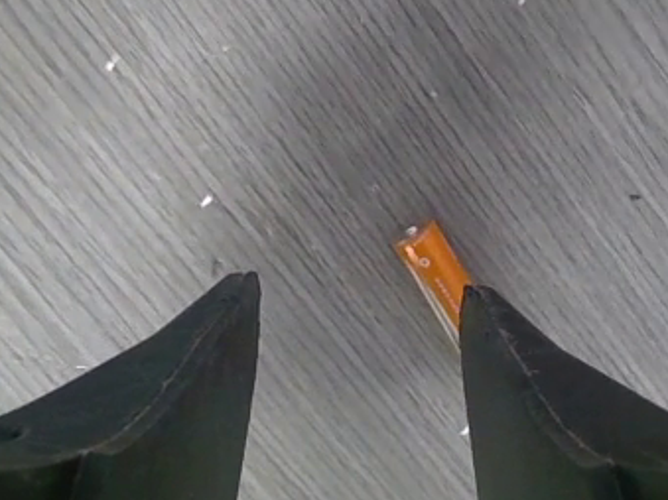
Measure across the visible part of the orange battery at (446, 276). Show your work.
Real span ≈ 1.0 cm
Opposite edges: (422, 292), (462, 266)
Apparent span = sqrt((462 - 422)^2 + (292 - 266)^2) = 48 px
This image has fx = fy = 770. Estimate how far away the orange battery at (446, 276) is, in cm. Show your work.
Distance from the camera = focal length * real span / apparent span = 770 * 1.0 / 48 = 16.0 cm
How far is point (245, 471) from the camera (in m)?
0.182
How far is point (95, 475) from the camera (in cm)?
6.0
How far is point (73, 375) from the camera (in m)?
0.176
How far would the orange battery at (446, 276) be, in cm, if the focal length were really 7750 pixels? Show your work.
Distance from the camera = focal length * real span / apparent span = 7750 * 1.0 / 48 = 161.5 cm
